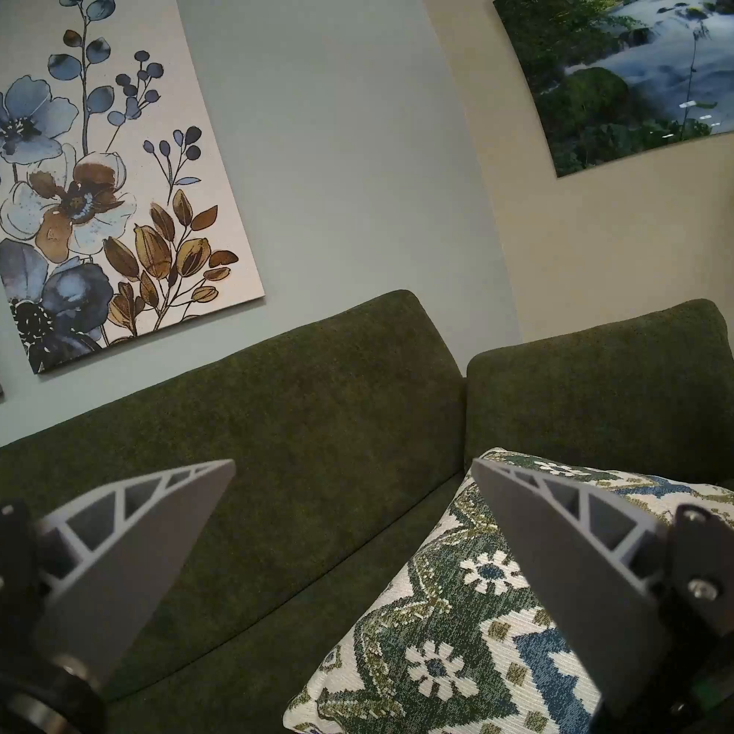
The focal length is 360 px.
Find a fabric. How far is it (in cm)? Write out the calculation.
Position in the image: (339, 414)
Endpoints: (187, 372), (303, 588)
Size in the image = sqrt((303 - 187)**2 + (588 - 372)**2) = 245 px
Physical size ~ 43.5 cm
Distance = focal length * physical size / size in the image = 360 * 43.5 / 245 = 63.9 cm
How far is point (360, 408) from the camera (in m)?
0.722
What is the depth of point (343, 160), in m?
1.171
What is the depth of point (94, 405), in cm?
82.1
